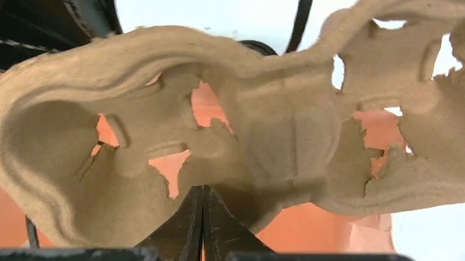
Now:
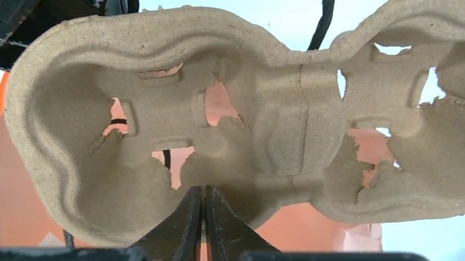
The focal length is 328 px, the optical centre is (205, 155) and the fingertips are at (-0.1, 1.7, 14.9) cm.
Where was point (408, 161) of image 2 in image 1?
[422, 143]
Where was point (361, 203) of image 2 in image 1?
[370, 195]
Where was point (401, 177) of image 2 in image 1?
[413, 164]
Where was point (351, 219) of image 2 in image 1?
[359, 212]
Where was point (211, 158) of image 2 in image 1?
[209, 159]
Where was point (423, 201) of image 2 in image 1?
[440, 187]
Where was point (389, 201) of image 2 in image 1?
[400, 191]
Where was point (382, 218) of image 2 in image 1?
[395, 208]
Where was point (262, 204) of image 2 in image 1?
[261, 209]
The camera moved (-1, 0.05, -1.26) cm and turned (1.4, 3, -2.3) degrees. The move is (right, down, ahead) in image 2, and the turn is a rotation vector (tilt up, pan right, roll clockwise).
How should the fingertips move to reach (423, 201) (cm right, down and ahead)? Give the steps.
Match in image 1: (440, 187)
Lens distortion: small
Without the rotation = (440, 187) rotated by (-1.4, -3, 2.3) degrees = (414, 203)
Shift in x = 414 - 423 = -9 px, too small to triangulate
Estimated depth ≈ 13.2 cm
Right of the camera = (x - centre x) * depth / focal length = (423 - 205) * 13.2 / 328 = 8.8 cm
Down from the camera = (y - centre y) * depth / focal length = (201 - 155) * 13.2 / 328 = 1.9 cm
Offset = (right, down, depth) - fingertips = (8.8, 1.9, 13.2) - (-0.1, 1.7, 14.9) = (8.9, 0.2, -1.7) cm
Between the fingers? no
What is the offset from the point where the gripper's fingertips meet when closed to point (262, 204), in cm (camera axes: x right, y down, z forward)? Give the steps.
Match in image 1: (261, 209)
Lens distortion: small
Without the rotation = (261, 209) rotated by (-1.4, -3, 2.3) degrees = (241, 219)
Shift in x = 241 - 262 = -21 px
Pixels from centre = 241 - 205 = 36 px
Depth = (focal length * move right - pixels from centre * move ahead) / shift = (328 * (-1) - 36 * (-1.26)) / (-21) = (-328 - (-45.36)) / (-21) = -282.64 / (-21) = 13.5 cm
Right of the camera = (x - centre x) * depth / focal length = (262 - 205) * 13.5 / 328 = 2.3 cm
Down from the camera = (y - centre y) * depth / focal length = (204 - 155) * 13.5 / 328 = 2.0 cm
Offset = (right, down, depth) - fingertips = (2.3, 2.0, 13.5) - (-0.1, 1.7, 14.9) = (2.4, 0.3, -1.4) cm
Between the fingers? maybe
